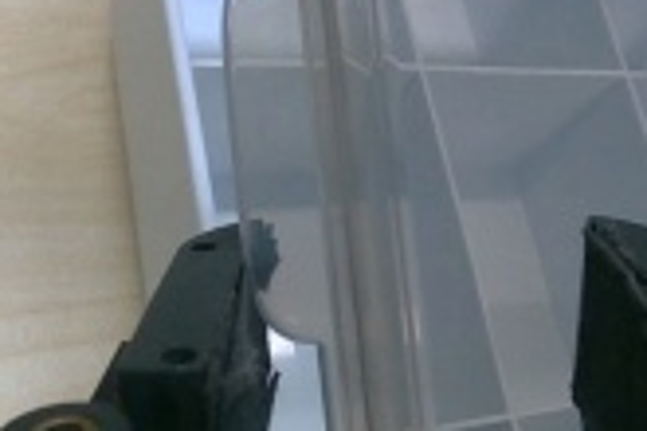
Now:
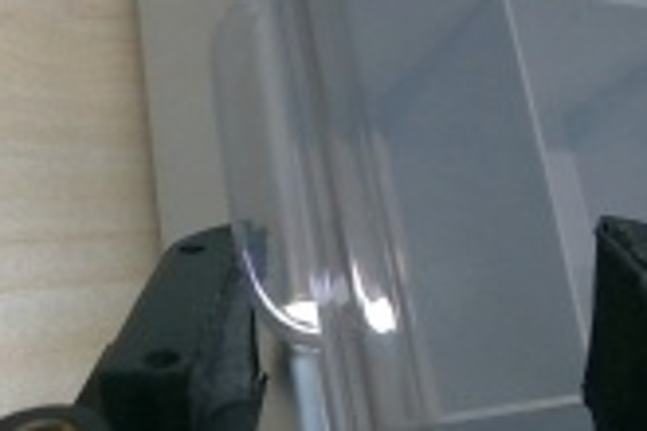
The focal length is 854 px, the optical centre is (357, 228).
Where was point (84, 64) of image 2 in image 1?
[77, 155]
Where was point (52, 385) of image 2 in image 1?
out of view
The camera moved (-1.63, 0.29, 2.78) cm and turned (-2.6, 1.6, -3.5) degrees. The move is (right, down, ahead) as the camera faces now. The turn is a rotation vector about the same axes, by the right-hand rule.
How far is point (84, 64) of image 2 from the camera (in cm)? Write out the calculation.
Match in image 1: (77, 155)
Lens distortion: small
Without the rotation = (77, 155) rotated by (2.6, -1.6, 3.5) degrees = (55, 97)
Parallax in y = 97 − 64 = 33 px
Pixels from centre = 97 − 228 = -131 px
Depth = (focal length × move down − pixels from centre × move ahead) / parallax = (854 × 0.29 − (-131) × 2.78) / 33 = (247.66 − (-364.18)) / 33 = 611.84 / 33 = 18.5 cm
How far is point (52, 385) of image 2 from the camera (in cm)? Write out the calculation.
Match in image 1: out of view, so can't triangulate
Depth by eye ≈ 16.3 cm
